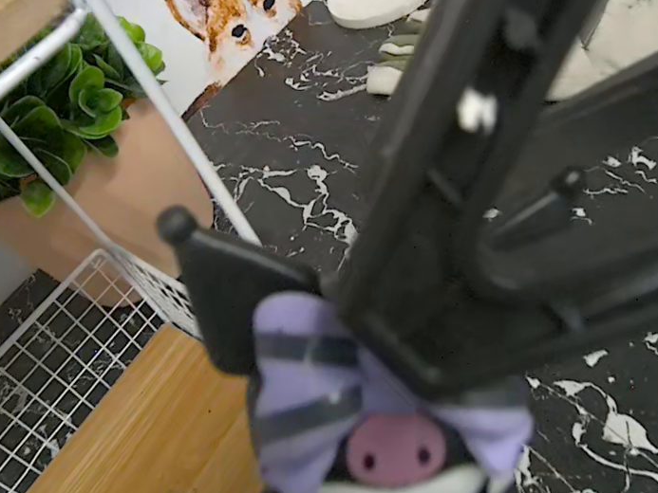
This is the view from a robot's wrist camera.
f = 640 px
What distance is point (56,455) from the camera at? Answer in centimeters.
41.7
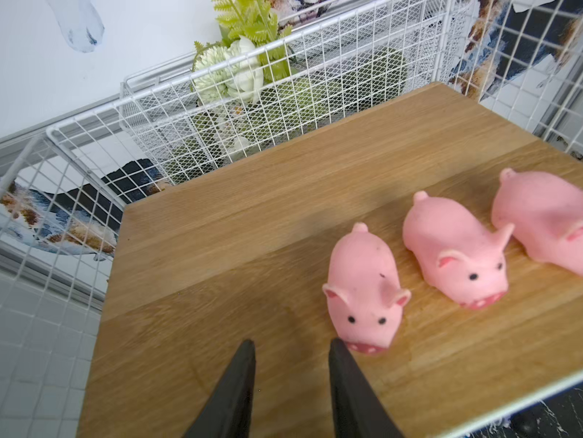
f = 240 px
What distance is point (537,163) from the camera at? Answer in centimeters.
14.0
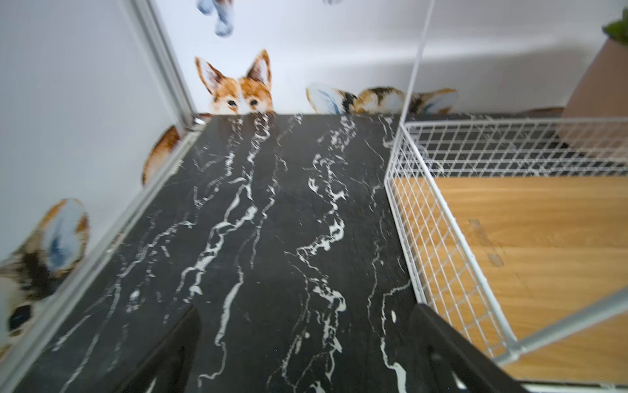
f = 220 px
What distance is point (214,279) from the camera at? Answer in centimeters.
21.4
